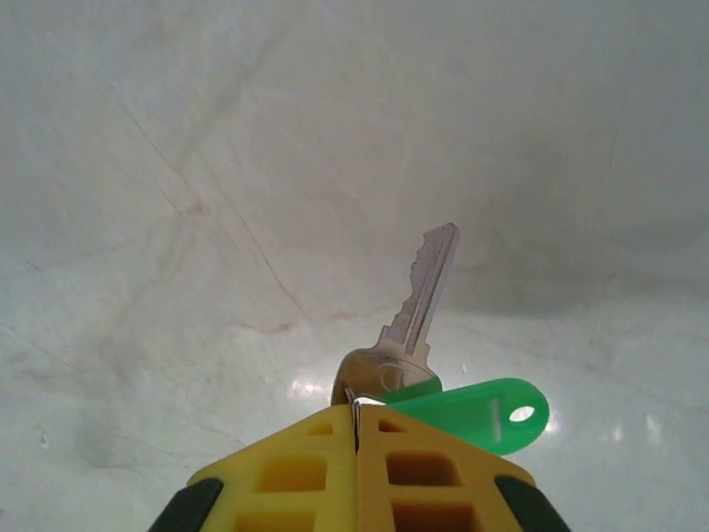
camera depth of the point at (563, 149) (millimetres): 119
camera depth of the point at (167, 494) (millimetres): 198
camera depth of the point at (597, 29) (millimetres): 111
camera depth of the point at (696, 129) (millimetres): 109
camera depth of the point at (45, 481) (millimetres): 226
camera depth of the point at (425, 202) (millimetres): 134
